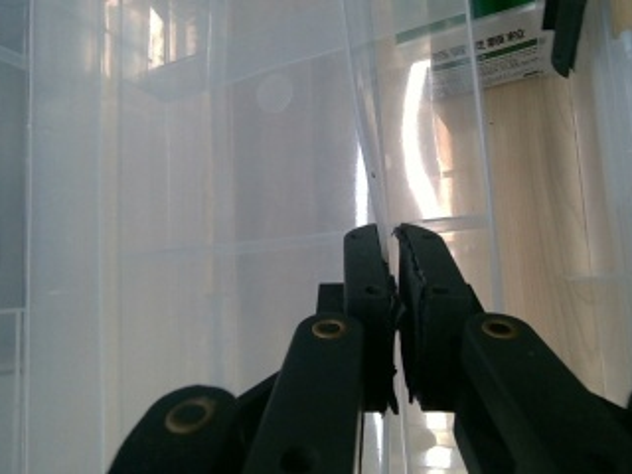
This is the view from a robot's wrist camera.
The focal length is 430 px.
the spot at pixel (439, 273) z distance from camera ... 3 inches
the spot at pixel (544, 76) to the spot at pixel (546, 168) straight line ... 2 inches
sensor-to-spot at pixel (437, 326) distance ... 3 inches
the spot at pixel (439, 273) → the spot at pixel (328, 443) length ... 2 inches
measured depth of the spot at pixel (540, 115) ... 10 inches
